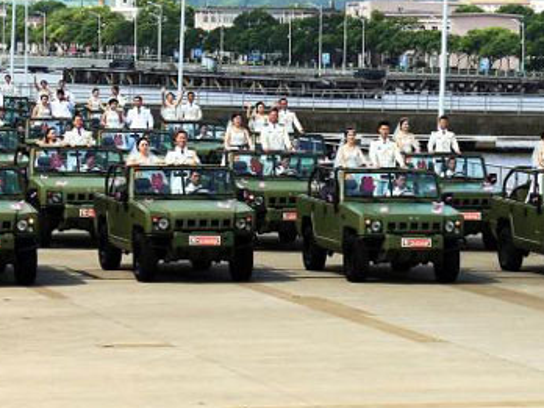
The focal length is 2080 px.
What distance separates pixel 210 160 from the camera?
4104cm

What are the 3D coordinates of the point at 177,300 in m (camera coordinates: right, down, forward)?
(-1.24, 1.27, 27.59)

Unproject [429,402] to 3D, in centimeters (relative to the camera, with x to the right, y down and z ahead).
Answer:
(143, 181, 1895)

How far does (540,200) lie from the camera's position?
31.5 metres

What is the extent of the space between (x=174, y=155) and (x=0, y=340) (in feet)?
30.8

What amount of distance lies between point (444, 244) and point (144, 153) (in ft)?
16.8

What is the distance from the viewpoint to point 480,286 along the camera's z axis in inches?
1183

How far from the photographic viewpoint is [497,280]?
31036 mm

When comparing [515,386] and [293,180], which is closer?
[515,386]

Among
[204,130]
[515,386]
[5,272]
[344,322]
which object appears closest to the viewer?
[515,386]

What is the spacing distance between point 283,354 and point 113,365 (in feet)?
6.47

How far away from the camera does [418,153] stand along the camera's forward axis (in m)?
36.4

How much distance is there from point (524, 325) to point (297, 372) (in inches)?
204

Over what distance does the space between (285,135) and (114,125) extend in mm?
7940

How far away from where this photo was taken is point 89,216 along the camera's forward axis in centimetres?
3487

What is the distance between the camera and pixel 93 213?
115 ft

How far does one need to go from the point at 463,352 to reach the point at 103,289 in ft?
25.3

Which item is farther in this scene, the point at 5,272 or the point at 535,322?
the point at 5,272

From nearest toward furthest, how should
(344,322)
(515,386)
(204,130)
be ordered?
1. (515,386)
2. (344,322)
3. (204,130)

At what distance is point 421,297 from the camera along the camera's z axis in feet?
93.2

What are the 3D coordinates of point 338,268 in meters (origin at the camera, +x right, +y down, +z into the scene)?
(1.04, 1.00, 32.65)

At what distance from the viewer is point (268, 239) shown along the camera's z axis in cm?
3719

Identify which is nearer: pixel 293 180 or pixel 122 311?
pixel 122 311
